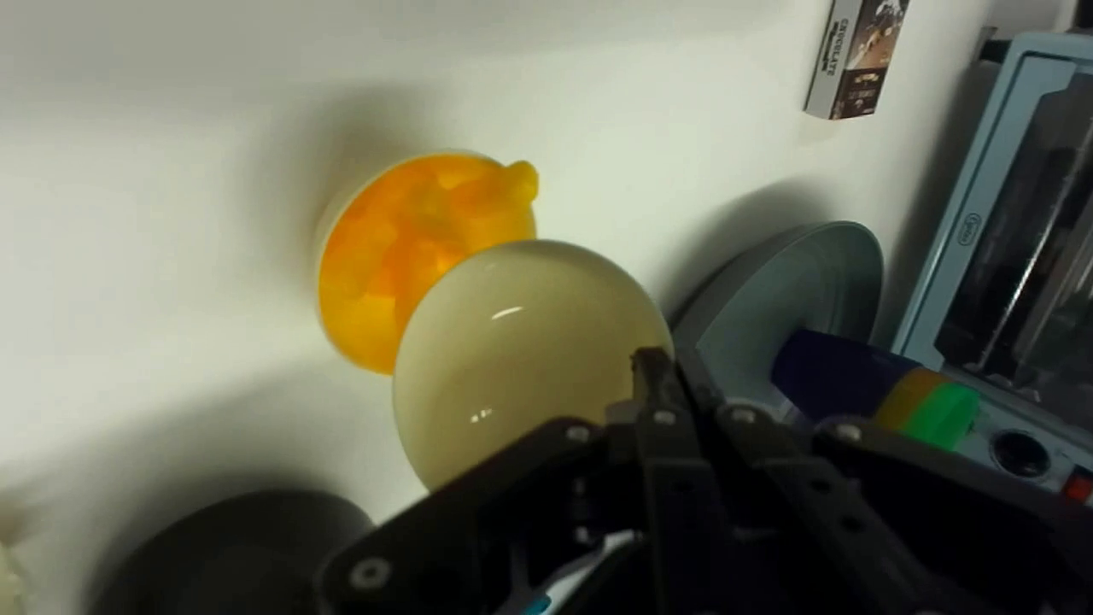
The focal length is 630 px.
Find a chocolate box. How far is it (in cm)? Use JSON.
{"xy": [856, 61], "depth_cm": 34.4}
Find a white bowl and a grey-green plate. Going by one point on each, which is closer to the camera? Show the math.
White bowl: at (528, 368), depth ≈ 17.4 cm
Grey-green plate: at (811, 273), depth ≈ 44.7 cm
Depths: 17.4 < 44.7
Closer: white bowl
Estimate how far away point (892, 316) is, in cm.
59.5
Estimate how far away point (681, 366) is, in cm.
15.3
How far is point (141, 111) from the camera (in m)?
0.18
